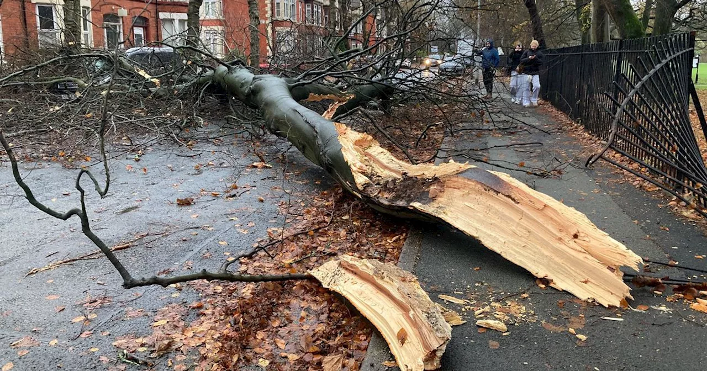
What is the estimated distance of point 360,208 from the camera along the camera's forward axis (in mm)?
5812

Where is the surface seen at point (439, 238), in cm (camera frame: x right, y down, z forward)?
(76, 47, 489)

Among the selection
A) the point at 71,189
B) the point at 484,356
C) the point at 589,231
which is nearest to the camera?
the point at 484,356

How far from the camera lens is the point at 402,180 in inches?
200

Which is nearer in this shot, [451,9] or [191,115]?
[191,115]

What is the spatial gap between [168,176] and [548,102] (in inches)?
507

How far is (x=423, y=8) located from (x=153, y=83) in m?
6.26

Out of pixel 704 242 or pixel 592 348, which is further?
pixel 704 242

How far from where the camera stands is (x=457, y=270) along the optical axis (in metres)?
4.21

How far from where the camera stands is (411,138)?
9.47 m

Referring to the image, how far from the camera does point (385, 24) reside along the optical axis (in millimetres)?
10648

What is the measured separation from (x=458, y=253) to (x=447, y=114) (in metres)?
7.14

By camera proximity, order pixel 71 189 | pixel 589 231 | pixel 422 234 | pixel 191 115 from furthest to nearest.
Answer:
1. pixel 191 115
2. pixel 71 189
3. pixel 422 234
4. pixel 589 231

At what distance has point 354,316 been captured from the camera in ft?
11.7

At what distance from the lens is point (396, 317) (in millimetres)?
3188

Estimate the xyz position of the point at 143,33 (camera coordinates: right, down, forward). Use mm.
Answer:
(-13178, -9542, 34531)

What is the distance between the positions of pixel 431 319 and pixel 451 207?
161cm

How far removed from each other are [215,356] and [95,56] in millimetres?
7551

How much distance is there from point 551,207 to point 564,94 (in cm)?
1087

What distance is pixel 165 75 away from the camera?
420 inches

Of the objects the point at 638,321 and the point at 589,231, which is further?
the point at 589,231

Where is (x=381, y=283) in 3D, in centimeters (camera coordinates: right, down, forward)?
(18, 63, 352)

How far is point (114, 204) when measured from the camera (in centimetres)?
608
